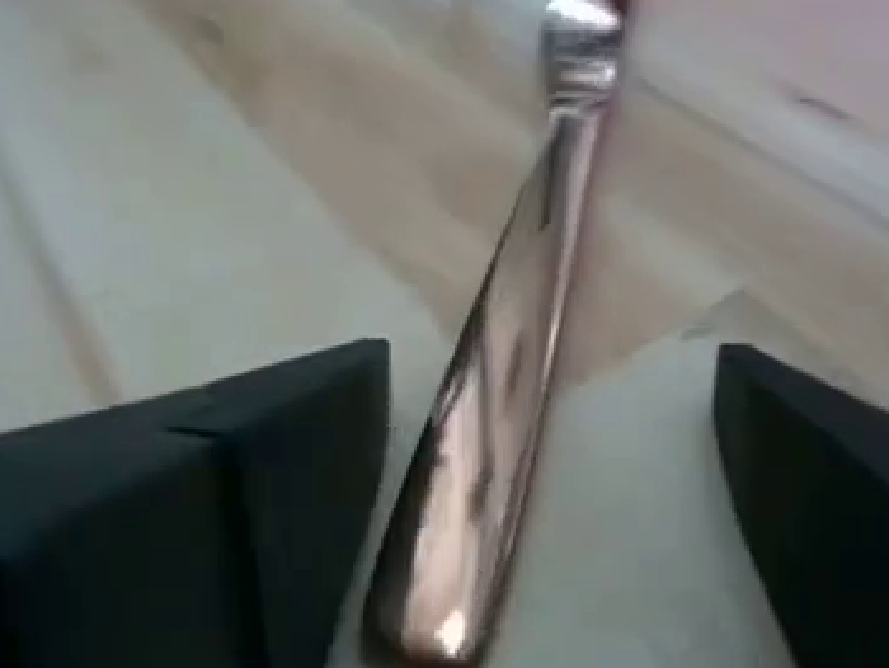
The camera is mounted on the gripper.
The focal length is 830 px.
- How far off are the gripper fingertips from the handle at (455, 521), in m?
- 0.036 m
